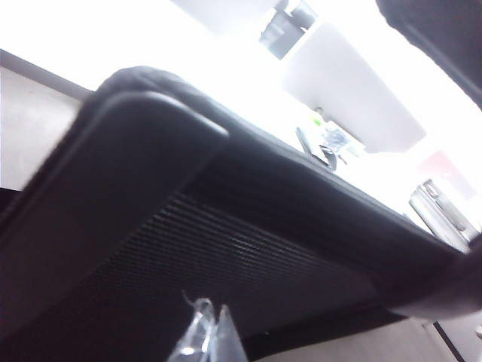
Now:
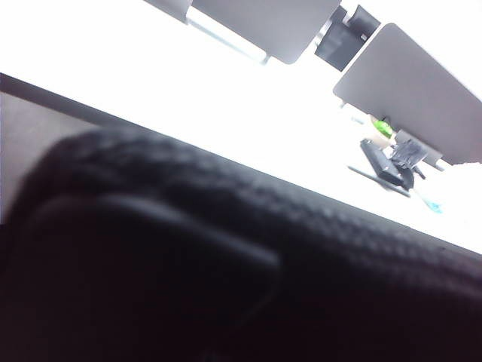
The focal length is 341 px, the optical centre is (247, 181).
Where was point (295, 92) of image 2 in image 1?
[239, 74]
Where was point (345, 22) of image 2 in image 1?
[288, 12]
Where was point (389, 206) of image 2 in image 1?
hidden
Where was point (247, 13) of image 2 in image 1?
out of view
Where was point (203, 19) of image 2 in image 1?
out of view
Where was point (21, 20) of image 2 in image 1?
out of view
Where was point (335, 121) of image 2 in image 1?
[274, 105]
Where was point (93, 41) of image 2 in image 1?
out of view
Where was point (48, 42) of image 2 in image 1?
out of view
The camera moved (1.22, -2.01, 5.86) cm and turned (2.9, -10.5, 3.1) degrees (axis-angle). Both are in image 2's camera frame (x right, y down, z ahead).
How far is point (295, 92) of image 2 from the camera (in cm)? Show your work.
Match in image 1: (239, 74)
Lens distortion: small
With the camera's turn undone = (239, 74) rotated by (-2.9, 10.5, -3.1) degrees = (296, 91)
Parallax in x = 296 - 295 = 1 px, too small to triangulate
Depth: about 116.2 cm
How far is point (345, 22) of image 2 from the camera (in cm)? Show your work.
Match in image 1: (288, 12)
Lens distortion: small
With the camera's turn undone = (288, 12) rotated by (-2.9, 10.5, -3.1) degrees = (343, 24)
Parallax in x = 343 - 345 = -2 px, too small to triangulate
Depth: about 113.7 cm
